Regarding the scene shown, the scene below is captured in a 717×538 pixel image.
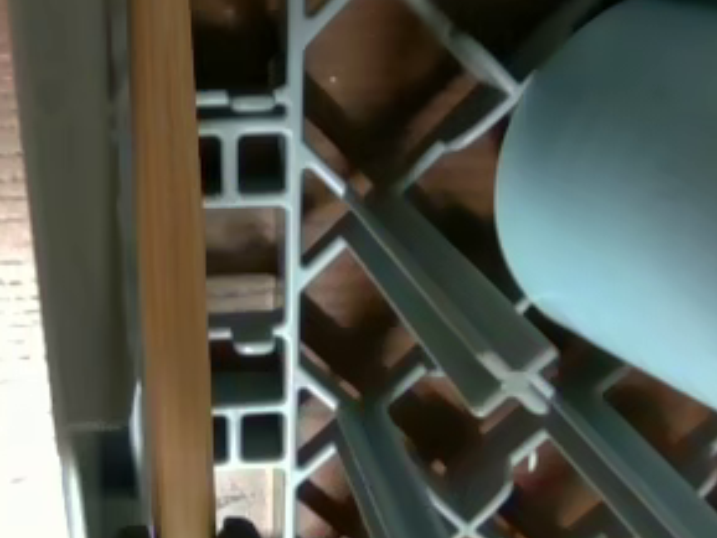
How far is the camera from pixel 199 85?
0.175m

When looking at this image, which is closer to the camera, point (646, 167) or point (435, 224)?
point (646, 167)

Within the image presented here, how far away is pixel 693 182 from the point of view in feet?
0.420

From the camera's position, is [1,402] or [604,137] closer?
[604,137]

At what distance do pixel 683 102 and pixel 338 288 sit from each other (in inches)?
3.56

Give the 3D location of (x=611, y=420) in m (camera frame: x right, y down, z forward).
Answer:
(0.056, 0.035, 0.196)

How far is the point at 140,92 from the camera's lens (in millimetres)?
87

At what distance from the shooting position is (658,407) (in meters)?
0.230

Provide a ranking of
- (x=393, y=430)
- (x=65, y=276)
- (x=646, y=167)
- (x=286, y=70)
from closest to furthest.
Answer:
1. (x=65, y=276)
2. (x=646, y=167)
3. (x=286, y=70)
4. (x=393, y=430)

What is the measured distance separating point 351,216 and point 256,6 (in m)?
0.049

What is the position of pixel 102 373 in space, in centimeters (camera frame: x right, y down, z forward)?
(-2.9, 1.2, 8.9)

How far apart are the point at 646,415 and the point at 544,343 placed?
13.3 centimetres

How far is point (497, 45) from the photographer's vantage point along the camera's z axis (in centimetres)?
18.3

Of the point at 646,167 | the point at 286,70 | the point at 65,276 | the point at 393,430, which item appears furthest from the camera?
the point at 393,430

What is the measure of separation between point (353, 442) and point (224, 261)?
0.052 metres

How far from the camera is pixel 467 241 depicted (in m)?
0.206

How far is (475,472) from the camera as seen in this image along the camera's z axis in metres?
0.212

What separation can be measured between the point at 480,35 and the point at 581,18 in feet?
0.066

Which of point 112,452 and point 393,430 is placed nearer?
point 112,452

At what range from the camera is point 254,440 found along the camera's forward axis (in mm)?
193

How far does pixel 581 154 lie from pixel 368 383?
0.087 metres

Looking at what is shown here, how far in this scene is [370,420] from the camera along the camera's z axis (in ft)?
0.630

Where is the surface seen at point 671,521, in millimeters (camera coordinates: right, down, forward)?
(58, 48, 165)
